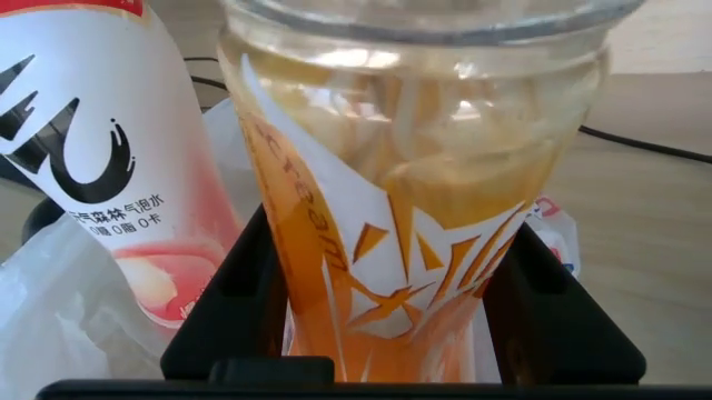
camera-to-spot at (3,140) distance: 0.105 m.
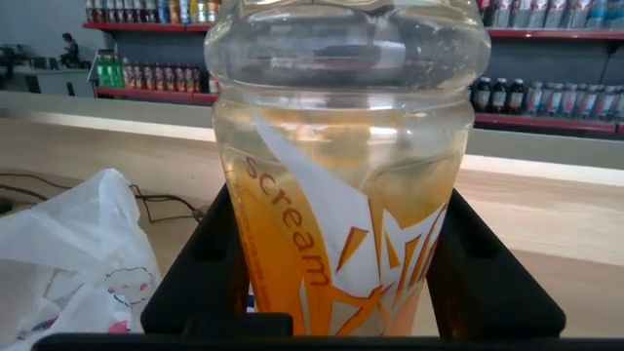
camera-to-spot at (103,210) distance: 0.383 m.
